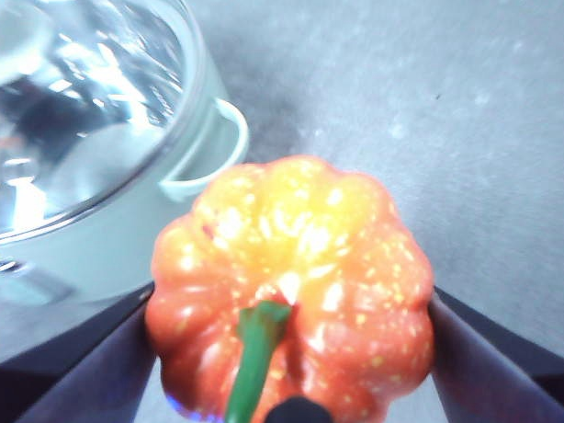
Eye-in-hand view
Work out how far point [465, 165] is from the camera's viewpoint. 0.373 m
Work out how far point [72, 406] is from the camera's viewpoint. 0.089 m
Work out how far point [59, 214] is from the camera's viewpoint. 0.237 m
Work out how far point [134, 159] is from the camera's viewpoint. 0.388 m
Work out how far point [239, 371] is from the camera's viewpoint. 0.082 m
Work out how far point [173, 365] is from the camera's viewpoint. 0.105 m
